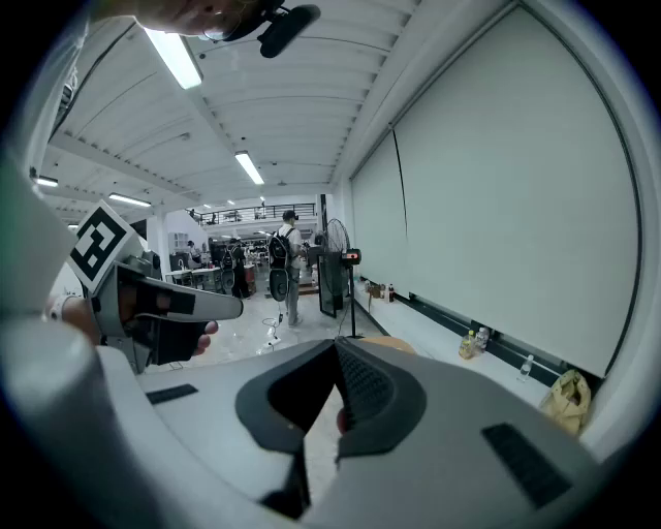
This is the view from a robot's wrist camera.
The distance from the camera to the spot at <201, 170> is 2.42 meters.
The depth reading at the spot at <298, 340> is 1.92 meters.
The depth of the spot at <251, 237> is 4.48 meters.
